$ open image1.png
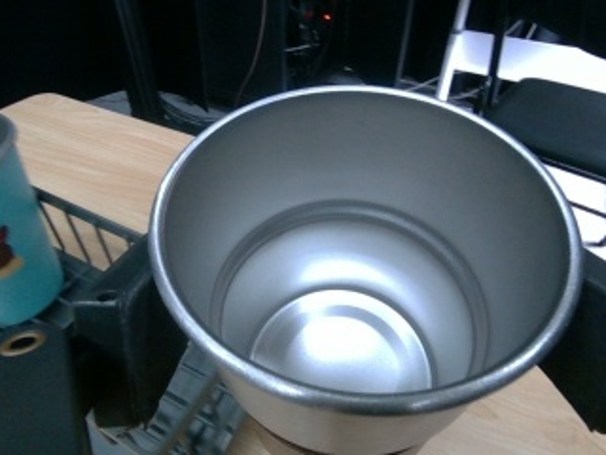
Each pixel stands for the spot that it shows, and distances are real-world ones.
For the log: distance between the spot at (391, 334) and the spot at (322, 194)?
2.0 inches.
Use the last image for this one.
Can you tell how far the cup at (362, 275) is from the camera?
5.2 inches.
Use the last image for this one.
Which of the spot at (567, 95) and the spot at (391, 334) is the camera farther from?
The spot at (567, 95).
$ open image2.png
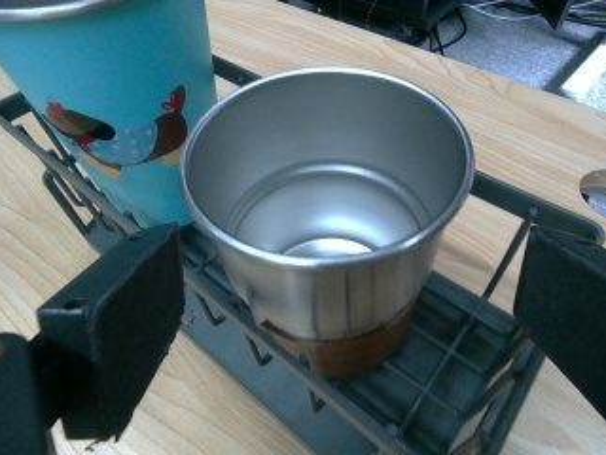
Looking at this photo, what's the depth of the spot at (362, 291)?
4.3 inches.
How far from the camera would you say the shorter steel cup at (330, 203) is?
7.0 inches.
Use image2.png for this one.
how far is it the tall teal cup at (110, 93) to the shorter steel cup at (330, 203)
3.7 inches.
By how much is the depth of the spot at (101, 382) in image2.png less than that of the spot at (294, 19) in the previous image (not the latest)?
64.8 inches.
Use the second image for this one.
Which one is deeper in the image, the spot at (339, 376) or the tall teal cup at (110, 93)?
The spot at (339, 376).
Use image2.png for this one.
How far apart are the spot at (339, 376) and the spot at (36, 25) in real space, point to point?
6.0 inches.
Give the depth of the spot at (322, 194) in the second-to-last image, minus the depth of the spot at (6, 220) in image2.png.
-6.5 inches.
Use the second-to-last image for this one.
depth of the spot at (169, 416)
9.3 inches.
